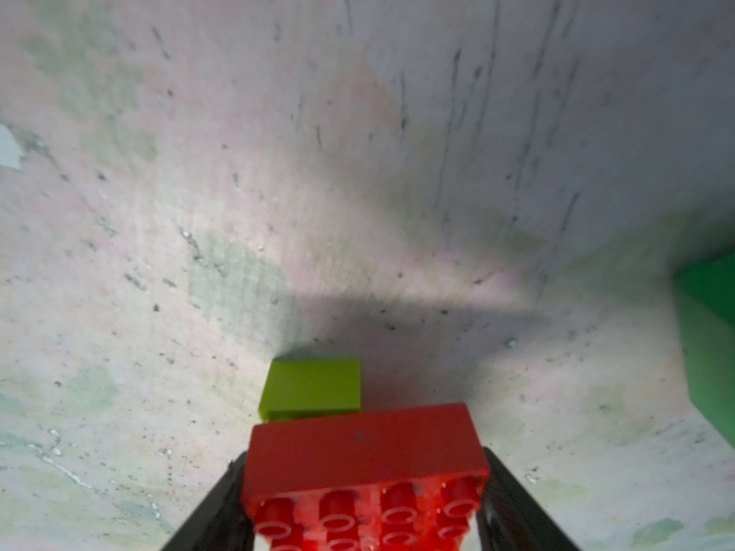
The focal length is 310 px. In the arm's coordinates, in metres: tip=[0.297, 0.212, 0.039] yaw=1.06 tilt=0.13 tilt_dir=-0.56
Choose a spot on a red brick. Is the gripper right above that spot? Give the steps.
Red brick: at (366, 443)
Where the gripper would land: (359, 461)
Error right in the picture ≈ 0.002 m
Error up in the picture ≈ 0.019 m
Picture right, in the arm's axes = (cos(yaw), sin(yaw)) = (cos(1.06), sin(1.06)) = (0.489, 0.872)
Picture up, in the arm's axes = (-sin(yaw), cos(yaw)) = (-0.872, 0.489)
Move = error right · picture right + error up · picture up = 0.002 · (0.489, 0.872) + 0.019 · (-0.872, 0.489) = (-0.016, 0.011) m
New position = tip + move = (0.297, 0.212) + (-0.016, 0.011) = (0.281, 0.223) m
Length of the move = √((-0.016)² + 0.011²) = 0.019 m
Lined up (within 0.02 m)? 0.019 < 0.02, so yes
